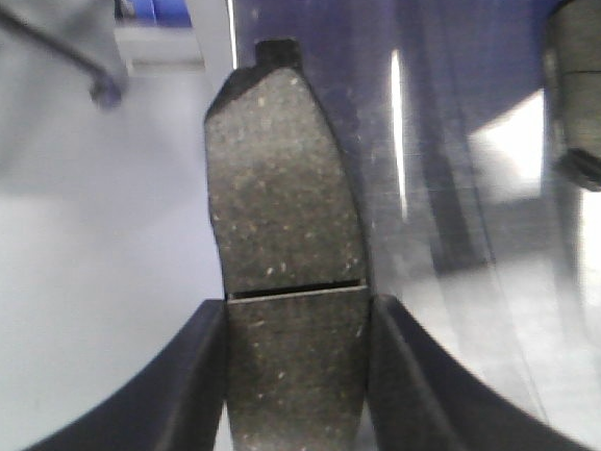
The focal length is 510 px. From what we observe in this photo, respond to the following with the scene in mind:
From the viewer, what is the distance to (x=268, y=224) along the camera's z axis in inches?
4.82

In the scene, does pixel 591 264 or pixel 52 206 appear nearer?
pixel 591 264

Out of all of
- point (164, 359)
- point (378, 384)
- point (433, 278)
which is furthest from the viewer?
point (433, 278)

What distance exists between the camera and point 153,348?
1.01 metres

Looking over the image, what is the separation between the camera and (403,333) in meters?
0.10

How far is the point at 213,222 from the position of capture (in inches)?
4.86

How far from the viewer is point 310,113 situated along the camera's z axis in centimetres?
12.1

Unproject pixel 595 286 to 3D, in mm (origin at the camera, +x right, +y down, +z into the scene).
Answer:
(142, 30, 252)

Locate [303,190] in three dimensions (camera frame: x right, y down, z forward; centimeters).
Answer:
(0.1, -0.8, 12.2)

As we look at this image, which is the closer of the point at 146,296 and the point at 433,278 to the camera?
the point at 433,278

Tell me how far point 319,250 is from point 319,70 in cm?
17.9

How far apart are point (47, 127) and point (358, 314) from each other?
113.8cm

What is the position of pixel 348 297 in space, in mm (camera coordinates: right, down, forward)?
(11, 17, 123)

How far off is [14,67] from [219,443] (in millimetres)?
1211

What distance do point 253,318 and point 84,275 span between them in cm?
100.5

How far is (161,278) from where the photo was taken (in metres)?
1.04

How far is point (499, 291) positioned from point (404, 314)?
15.6 centimetres

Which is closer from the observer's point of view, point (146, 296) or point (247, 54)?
point (247, 54)

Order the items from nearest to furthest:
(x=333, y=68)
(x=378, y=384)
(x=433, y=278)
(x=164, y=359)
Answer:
1. (x=164, y=359)
2. (x=378, y=384)
3. (x=433, y=278)
4. (x=333, y=68)

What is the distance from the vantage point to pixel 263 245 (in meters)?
0.12

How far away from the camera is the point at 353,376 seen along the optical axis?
12.6 centimetres

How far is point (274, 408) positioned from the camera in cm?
12.8

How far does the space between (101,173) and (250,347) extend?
3.439 ft
